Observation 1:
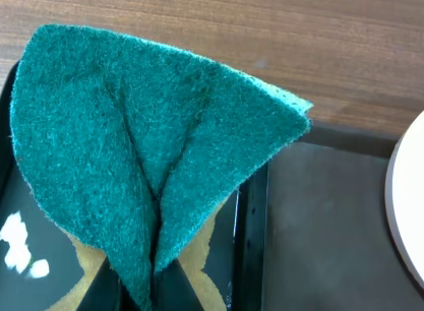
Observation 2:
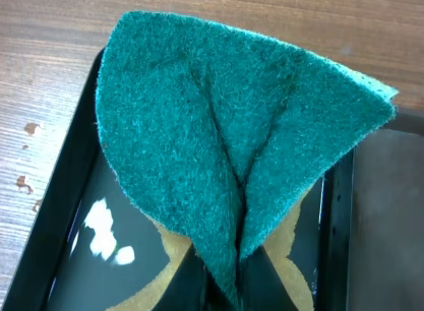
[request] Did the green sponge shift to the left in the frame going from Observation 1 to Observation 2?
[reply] No
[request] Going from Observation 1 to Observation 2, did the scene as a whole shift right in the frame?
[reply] Yes
